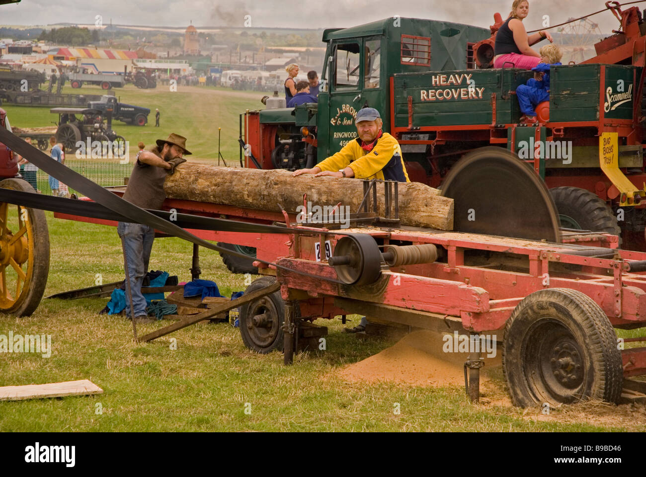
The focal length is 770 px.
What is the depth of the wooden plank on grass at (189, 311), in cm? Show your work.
Edge pixels: (177, 308), (205, 310)
Real size ≈ 30.2 cm
Apparent size = √((205 - 177)² + (310 - 308)²) = 28 px
Depth = focal length × real size / apparent size = 770 × 30.2 / 28 = 830.5 cm
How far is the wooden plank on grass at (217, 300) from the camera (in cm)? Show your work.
Edge pixels: (201, 300), (230, 300)
Real size ≈ 30.6 cm
Apparent size = 230 - 201 = 29 px
Depth = focal length × real size / apparent size = 770 × 30.6 / 29 = 812.5 cm
